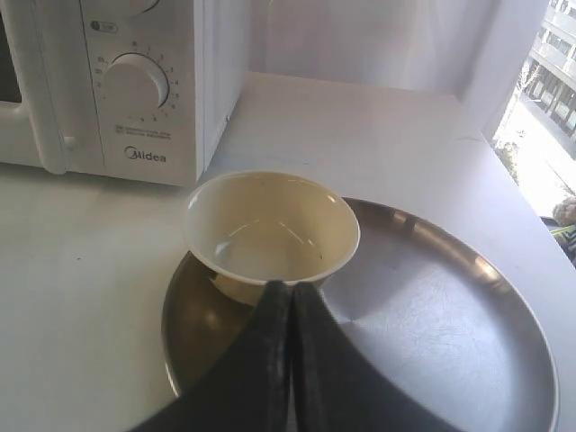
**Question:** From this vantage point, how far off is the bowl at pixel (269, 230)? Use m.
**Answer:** 0.387 m

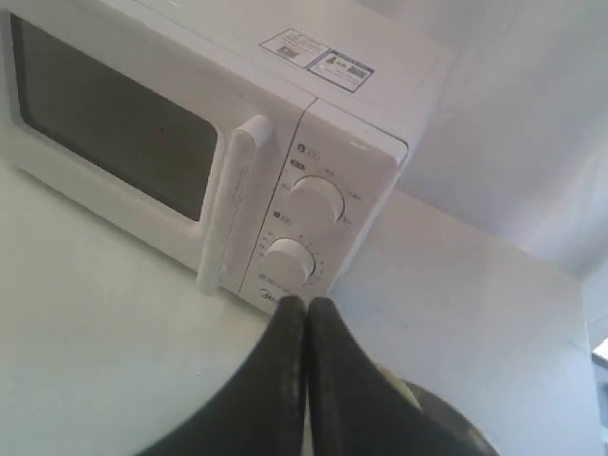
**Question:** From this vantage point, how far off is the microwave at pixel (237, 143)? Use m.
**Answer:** 0.356 m

